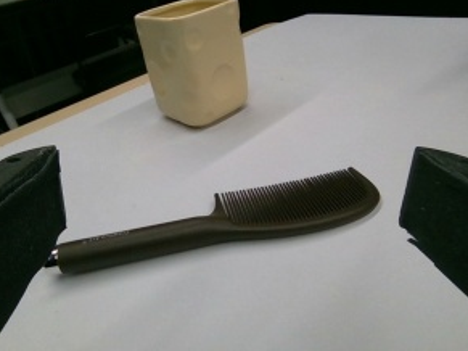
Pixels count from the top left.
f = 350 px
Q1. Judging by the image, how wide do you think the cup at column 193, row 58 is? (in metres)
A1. roughly 0.096 metres

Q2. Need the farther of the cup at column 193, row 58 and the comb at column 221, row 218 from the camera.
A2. the cup

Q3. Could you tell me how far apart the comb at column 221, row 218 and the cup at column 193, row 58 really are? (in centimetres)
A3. roughly 15.4 centimetres

